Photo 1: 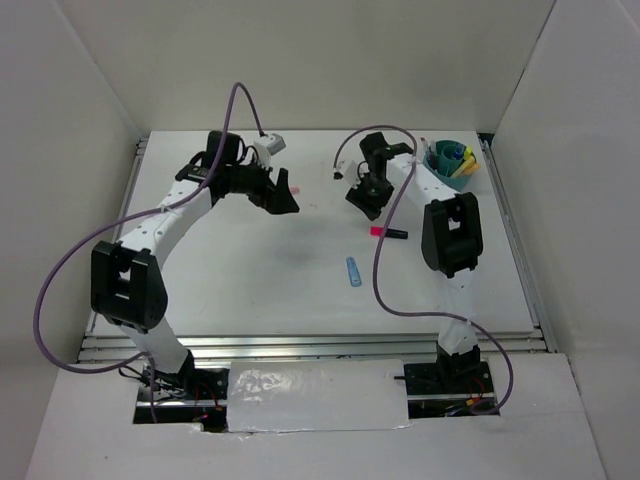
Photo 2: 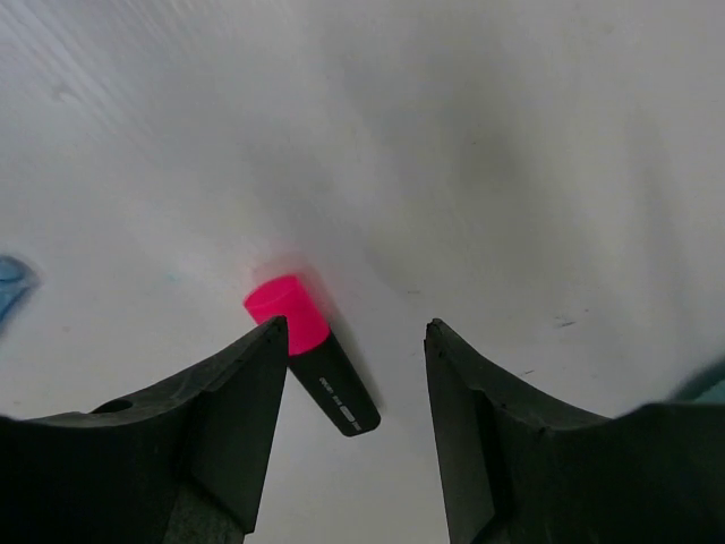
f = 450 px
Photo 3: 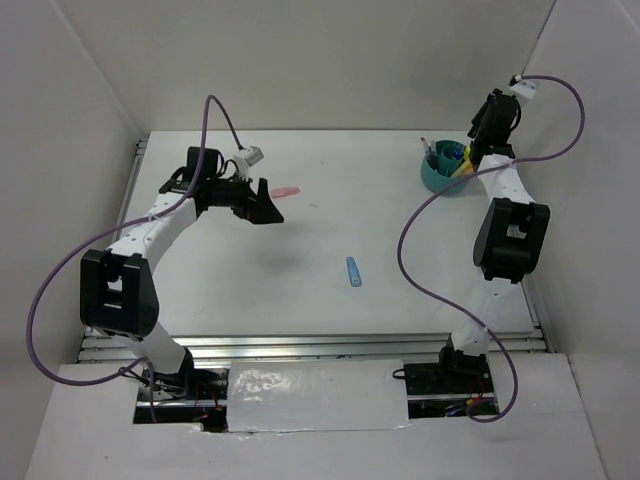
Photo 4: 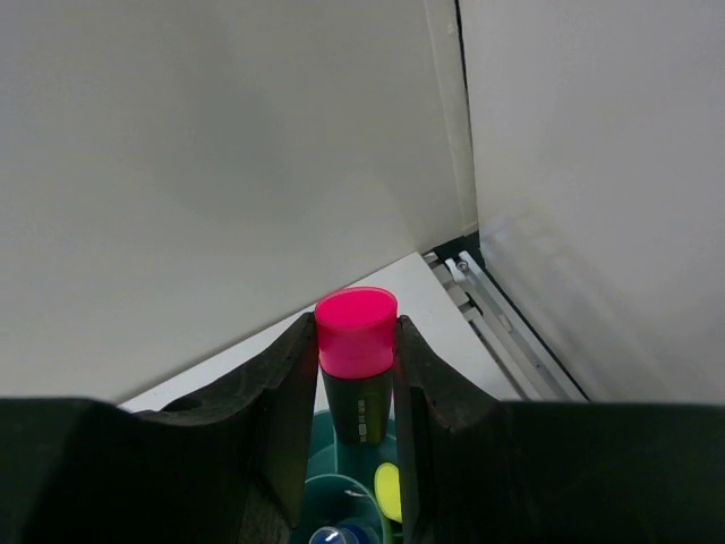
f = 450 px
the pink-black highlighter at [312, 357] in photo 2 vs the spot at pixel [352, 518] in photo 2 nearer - the pink-black highlighter at [312, 357] in photo 2
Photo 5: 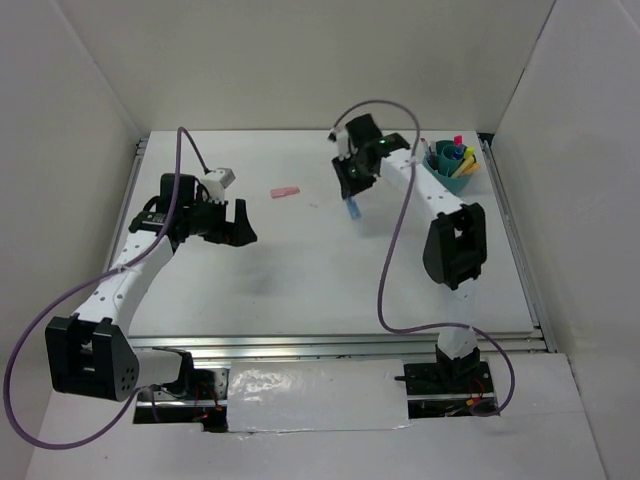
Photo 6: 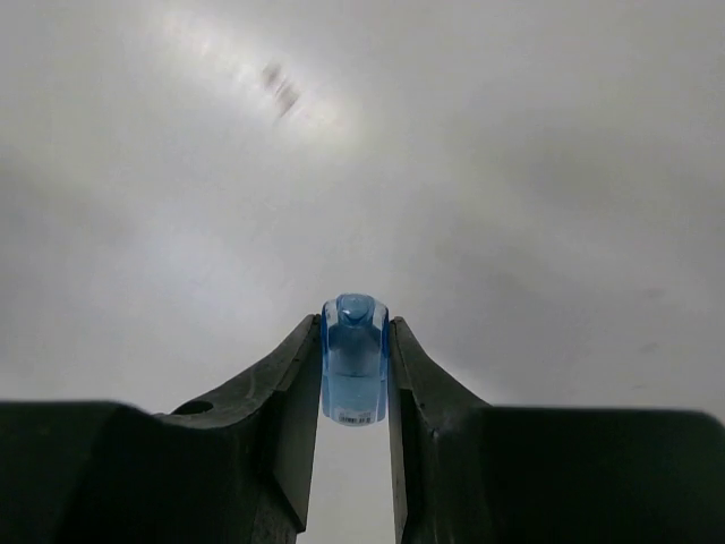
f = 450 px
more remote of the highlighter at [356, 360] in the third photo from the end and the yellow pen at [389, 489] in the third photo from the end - the yellow pen
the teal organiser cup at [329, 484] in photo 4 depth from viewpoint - 243 mm
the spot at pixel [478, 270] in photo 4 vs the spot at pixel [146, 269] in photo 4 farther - the spot at pixel [478, 270] in photo 4
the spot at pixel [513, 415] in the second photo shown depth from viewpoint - 68 mm
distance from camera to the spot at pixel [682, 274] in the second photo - 213 mm
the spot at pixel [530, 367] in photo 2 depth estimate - 240 mm
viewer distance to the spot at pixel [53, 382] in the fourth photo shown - 366 mm
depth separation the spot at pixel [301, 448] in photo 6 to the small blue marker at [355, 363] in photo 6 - 32 mm
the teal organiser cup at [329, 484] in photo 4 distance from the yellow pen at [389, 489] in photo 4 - 45 mm
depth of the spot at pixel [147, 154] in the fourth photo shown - 257 mm
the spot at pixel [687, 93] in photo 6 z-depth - 234 mm
